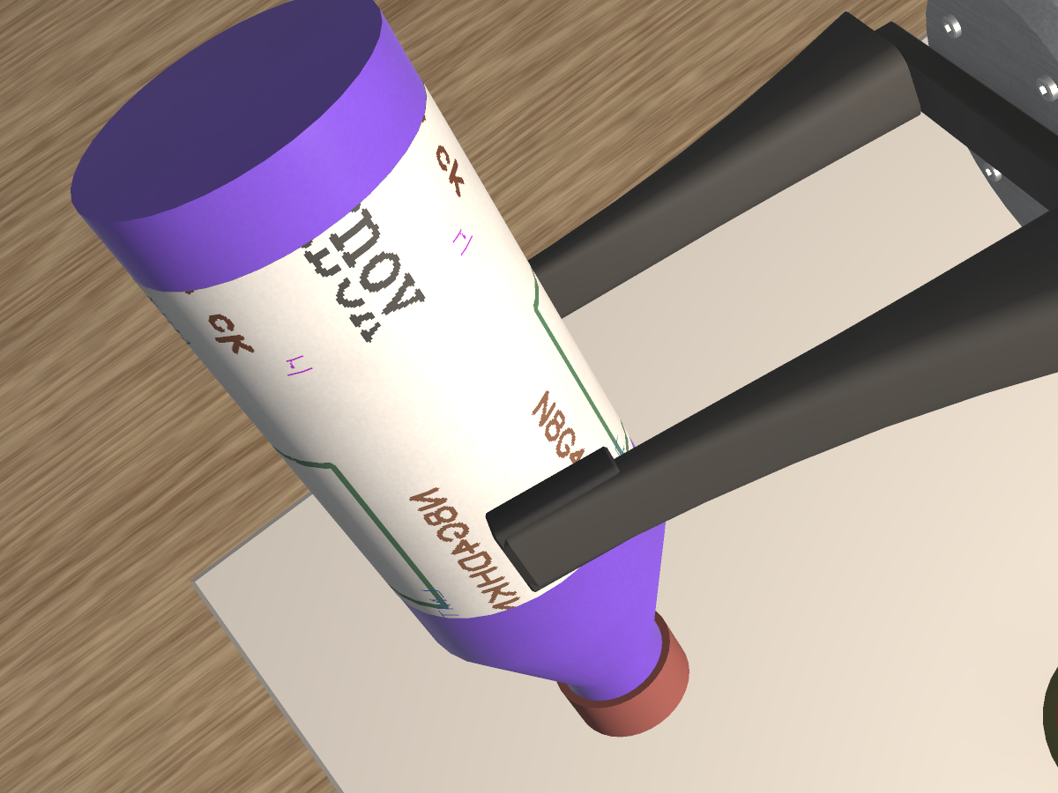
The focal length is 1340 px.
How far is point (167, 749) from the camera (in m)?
1.25
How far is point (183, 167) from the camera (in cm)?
21.0
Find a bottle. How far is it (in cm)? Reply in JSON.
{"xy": [381, 334], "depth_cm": 22.1}
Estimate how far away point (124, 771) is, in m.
1.25
